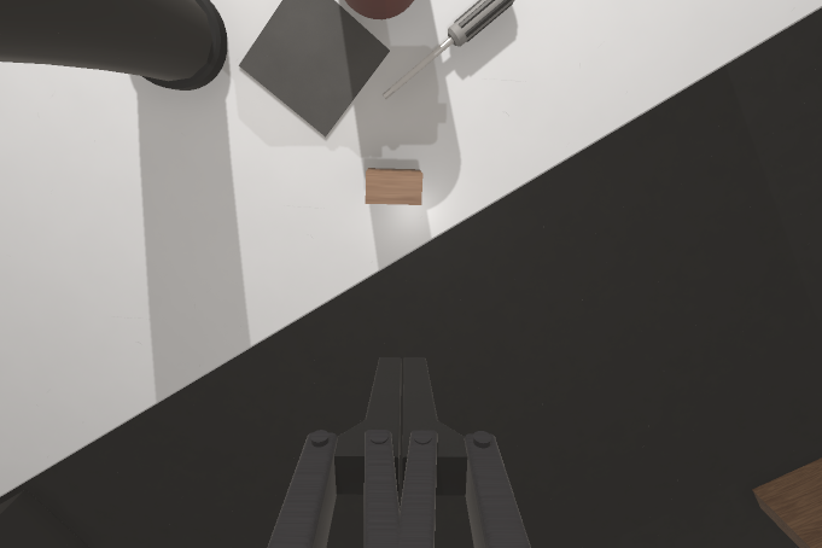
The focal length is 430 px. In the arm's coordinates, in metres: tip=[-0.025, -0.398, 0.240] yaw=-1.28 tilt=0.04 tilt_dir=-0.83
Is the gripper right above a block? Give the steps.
Block: pixel (394, 186)
Where the gripper would land: (394, 214)
Gap right in the picture ≈ 0.000 m
Gap up in the picture ≈ 0.034 m
Picture right, in the arm's axes = (cos(yaw), sin(yaw)) = (cos(-1.28), sin(-1.28)) = (0.287, -0.958)
Picture up, in the arm's axes = (-sin(yaw), cos(yaw)) = (0.958, 0.287)
Move = gap right * picture right + gap up * picture up = 0.000 * (0.287, -0.958) + 0.034 * (0.958, 0.287) = (0.033, 0.010) m
Target = tip + move = (-0.025, -0.398) + (0.033, 0.010) = (0.008, -0.388) m
Length of the move = sqrt(0.033^2 + 0.010^2) = 0.034 m
Lined up (within 0.02 m)? 0.034 >= 0.02, so no
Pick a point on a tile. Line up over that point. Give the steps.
Tile: pixel (314, 54)
Where the gripper would land: (394, 214)
Gap right in the picture ≈ -0.072 m
Gap up in the picture ≈ 0.150 m
Picture right, in the arm's axes = (cos(yaw), sin(yaw)) = (cos(-1.28), sin(-1.28)) = (0.287, -0.958)
Picture up, in the arm's axes = (-sin(yaw), cos(yaw)) = (0.958, 0.287)
Move = gap right * picture right + gap up * picture up = -0.072 * (0.287, -0.958) + 0.150 * (0.958, 0.287) = (0.123, 0.112) m
Target = tip + move = (-0.025, -0.398) + (0.123, 0.112) = (0.098, -0.286) m
Length of the move = sqrt(0.123^2 + 0.112^2) = 0.166 m
Lined up already (within 0.02 m)? 0.166 >= 0.02, so no
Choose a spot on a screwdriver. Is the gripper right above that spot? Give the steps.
Screwdriver: pixel (466, 27)
Where the gripper would land: (394, 214)
Gap right in the picture ≈ 0.064 m
Gap up in the picture ≈ 0.170 m
Picture right, in the arm's axes = (cos(yaw), sin(yaw)) = (cos(-1.28), sin(-1.28)) = (0.287, -0.958)
Picture up, in the arm's axes = (-sin(yaw), cos(yaw)) = (0.958, 0.287)
Move = gap right * picture right + gap up * picture up = 0.064 * (0.287, -0.958) + 0.170 * (0.958, 0.287) = (0.181, -0.013) m
Target = tip + move = (-0.025, -0.398) + (0.181, -0.013) = (0.156, -0.411) m
Length of the move = sqrt(0.181^2 + (-0.013)^2) = 0.181 m
Lined up (within 0.02 m)? 0.181 >= 0.02, so no
